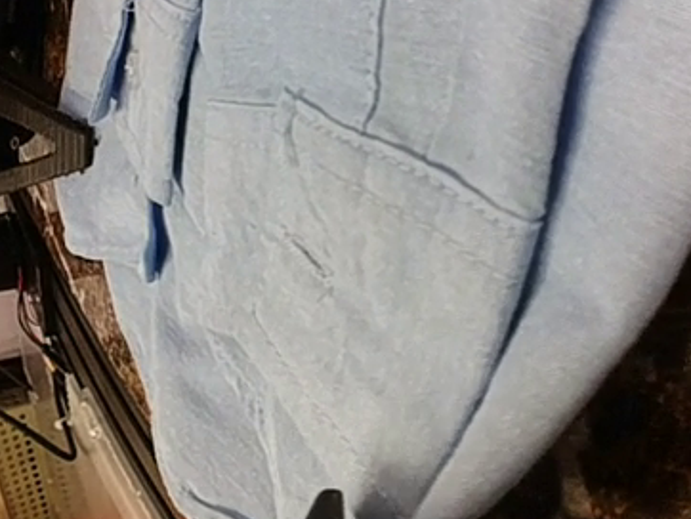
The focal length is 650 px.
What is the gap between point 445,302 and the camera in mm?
93

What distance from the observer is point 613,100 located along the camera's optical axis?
0.068m

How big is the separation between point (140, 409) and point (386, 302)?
0.730 ft

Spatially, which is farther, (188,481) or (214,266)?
(188,481)

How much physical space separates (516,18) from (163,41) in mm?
128

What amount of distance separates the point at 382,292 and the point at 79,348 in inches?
13.68

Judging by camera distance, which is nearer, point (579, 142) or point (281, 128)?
point (579, 142)

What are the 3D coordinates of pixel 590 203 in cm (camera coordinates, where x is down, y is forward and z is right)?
(-0.6, 7.3, 2.9)

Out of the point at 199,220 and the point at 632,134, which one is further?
the point at 199,220

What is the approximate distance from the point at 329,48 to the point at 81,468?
48.7 centimetres

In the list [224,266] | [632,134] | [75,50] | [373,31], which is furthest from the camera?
[75,50]

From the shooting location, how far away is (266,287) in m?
0.142

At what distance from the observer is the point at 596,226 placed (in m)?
0.073

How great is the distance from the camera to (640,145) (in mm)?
67

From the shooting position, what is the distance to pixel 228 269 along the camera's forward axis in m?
0.158

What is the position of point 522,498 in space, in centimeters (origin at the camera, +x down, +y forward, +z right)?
(4.0, 10.1, 2.9)

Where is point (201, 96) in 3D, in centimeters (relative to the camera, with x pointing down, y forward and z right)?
(-4.0, 15.9, -3.7)

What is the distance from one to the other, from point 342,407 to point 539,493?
1.57 inches

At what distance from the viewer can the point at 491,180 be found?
83 millimetres

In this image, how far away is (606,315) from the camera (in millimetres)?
74

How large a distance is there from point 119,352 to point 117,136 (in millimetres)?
122

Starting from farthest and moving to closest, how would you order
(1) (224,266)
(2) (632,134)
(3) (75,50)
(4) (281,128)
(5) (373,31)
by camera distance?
(3) (75,50)
(1) (224,266)
(4) (281,128)
(5) (373,31)
(2) (632,134)

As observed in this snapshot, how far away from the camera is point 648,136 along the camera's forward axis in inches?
2.59
